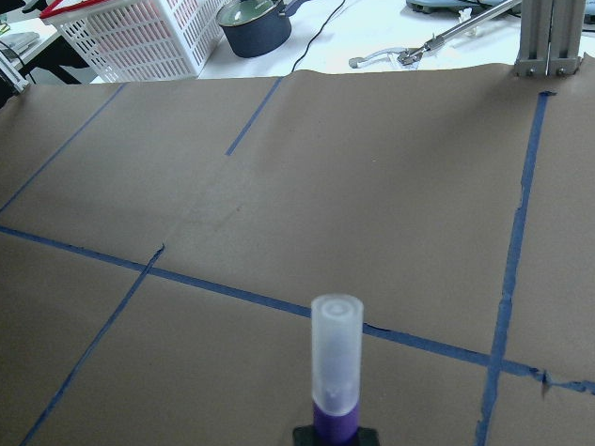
Question: Which is the closer of the two, the point at (203, 72) or the point at (23, 431)?
Answer: The point at (23, 431).

Question: Determine whether the point at (131, 349) is positioned farther from the camera than the point at (218, 422). (Y/N)
Answer: Y.

Question: Along the viewing direction, how far away is the point at (355, 296)?
Answer: About 16.7 inches.

Question: Depth reading at the point at (345, 231)?
Answer: About 19.0 inches.

Question: Could you estimate how far the point at (517, 181) is from the camera?
Answer: About 17.7 inches.

